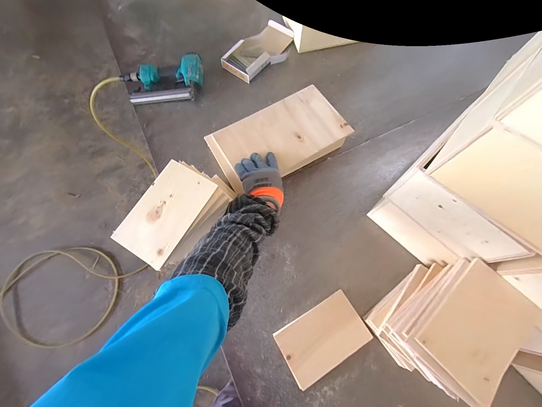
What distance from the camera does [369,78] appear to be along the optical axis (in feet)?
2.634

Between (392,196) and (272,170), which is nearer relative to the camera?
(392,196)

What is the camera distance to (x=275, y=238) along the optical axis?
1.947 ft

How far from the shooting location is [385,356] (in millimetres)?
495

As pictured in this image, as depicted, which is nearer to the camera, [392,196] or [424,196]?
[424,196]

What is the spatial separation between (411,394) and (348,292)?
22.2cm

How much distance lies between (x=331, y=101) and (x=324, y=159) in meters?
0.222

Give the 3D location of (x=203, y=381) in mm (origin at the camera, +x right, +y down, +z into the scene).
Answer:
(-331, 871, 1123)

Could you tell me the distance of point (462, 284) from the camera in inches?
15.18

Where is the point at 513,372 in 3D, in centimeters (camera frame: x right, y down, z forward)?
(50.8, 35.3, 48.0)

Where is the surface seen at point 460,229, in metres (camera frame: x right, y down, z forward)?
(0.333, 0.046, 0.403)

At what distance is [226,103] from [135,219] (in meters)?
0.500

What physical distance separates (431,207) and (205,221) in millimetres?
432

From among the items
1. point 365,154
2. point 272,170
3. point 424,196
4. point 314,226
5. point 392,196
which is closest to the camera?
point 424,196

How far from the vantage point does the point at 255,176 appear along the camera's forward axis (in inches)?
20.98

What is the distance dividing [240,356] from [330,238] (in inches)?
13.56

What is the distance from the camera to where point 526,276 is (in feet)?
1.172

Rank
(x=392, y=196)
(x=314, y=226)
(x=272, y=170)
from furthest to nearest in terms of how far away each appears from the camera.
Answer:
(x=314, y=226), (x=272, y=170), (x=392, y=196)

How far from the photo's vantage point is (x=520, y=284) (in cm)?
37.7

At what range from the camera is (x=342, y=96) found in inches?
30.10

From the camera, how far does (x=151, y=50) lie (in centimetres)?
85.6

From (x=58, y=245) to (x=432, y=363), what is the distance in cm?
188.1

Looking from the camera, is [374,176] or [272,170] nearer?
[272,170]
